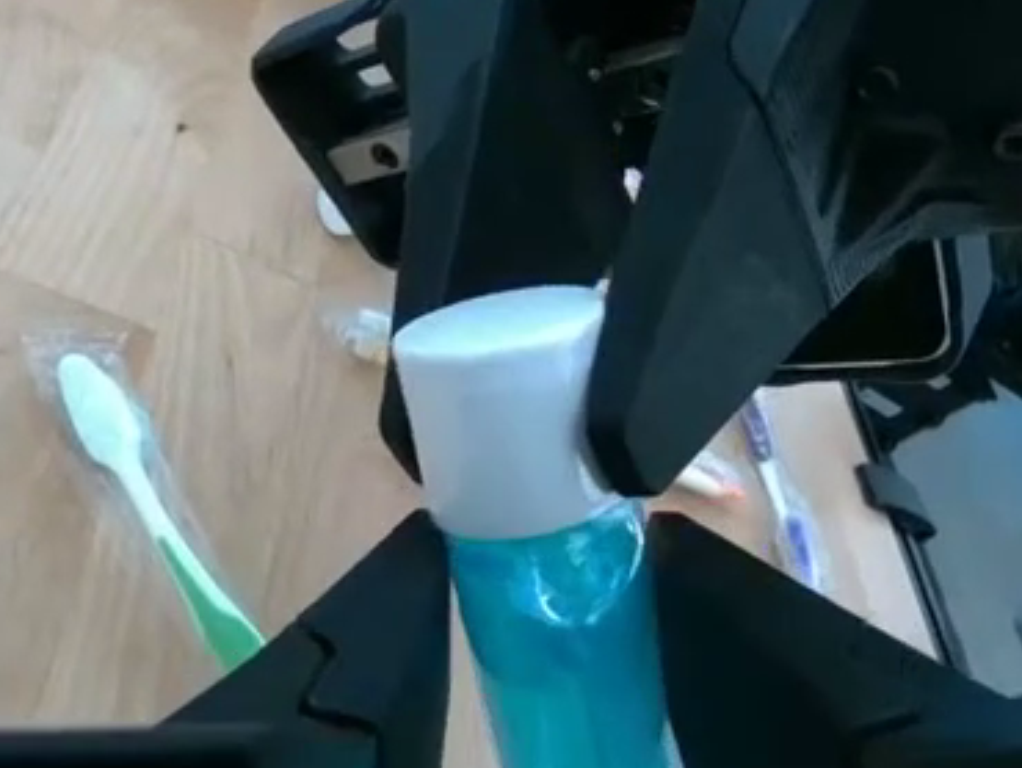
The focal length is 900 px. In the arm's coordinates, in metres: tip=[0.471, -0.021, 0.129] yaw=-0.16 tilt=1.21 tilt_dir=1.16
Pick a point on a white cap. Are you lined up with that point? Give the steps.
White cap: pixel (493, 354)
Going straight down, the gripper lands at: (548, 543)
Offset right in the picture ≈ -0.025 m
Offset up in the picture ≈ -0.002 m
Picture right, in the arm's axes = (cos(yaw), sin(yaw)) = (cos(-0.16), sin(-0.16)) = (0.987, -0.159)
Picture up, in the arm's axes = (-sin(yaw), cos(yaw)) = (0.159, 0.987)
Move = offset right · picture right + offset up · picture up = -0.025 · (0.987, -0.159) + (-0.002) · (0.159, 0.987) = (-0.025, 0.002) m
Target = tip + move = (0.471, -0.021) + (-0.025, 0.002) = (0.446, -0.019) m
Distance to move = √((-0.025)² + 0.002²) = 0.025 m
Lined up (within 0.02 m)? 0.025 ≥ 0.02, so no
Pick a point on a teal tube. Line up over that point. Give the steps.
Teal tube: pixel (553, 589)
Going straight down, the gripper lands at: (548, 543)
Offset right in the picture ≈ -0.010 m
Offset up in the picture ≈ -0.016 m
Picture right, in the arm's axes = (cos(yaw), sin(yaw)) = (cos(-0.16), sin(-0.16)) = (0.987, -0.159)
Picture up, in the arm's axes = (-sin(yaw), cos(yaw)) = (0.159, 0.987)
Move = offset right · picture right + offset up · picture up = -0.010 · (0.987, -0.159) + (-0.016) · (0.159, 0.987) = (-0.012, -0.014) m
Target = tip + move = (0.471, -0.021) + (-0.012, -0.014) = (0.459, -0.035) m
Distance to move = √((-0.012)² + (-0.014)²) = 0.018 m
Lined up before moving (within 0.02 m)? 0.018 < 0.02, so yes
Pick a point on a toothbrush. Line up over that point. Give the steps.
Toothbrush: pixel (100, 410)
Going straight down, the gripper lands at: (548, 543)
Offset right in the picture ≈ -0.047 m
Offset up in the picture ≈ 0.088 m
Picture right, in the arm's axes = (cos(yaw), sin(yaw)) = (cos(-0.16), sin(-0.16)) = (0.987, -0.159)
Picture up, in the arm's axes = (-sin(yaw), cos(yaw)) = (0.159, 0.987)
Move = offset right · picture right + offset up · picture up = -0.047 · (0.987, -0.159) + 0.088 · (0.159, 0.987) = (-0.032, 0.094) m
Target = tip + move = (0.471, -0.021) + (-0.032, 0.094) = (0.439, 0.073) m
Distance to move = √((-0.032)² + 0.094²) = 0.099 m
Lined up before moving (within 0.02 m)? 0.099 ≥ 0.02, so no
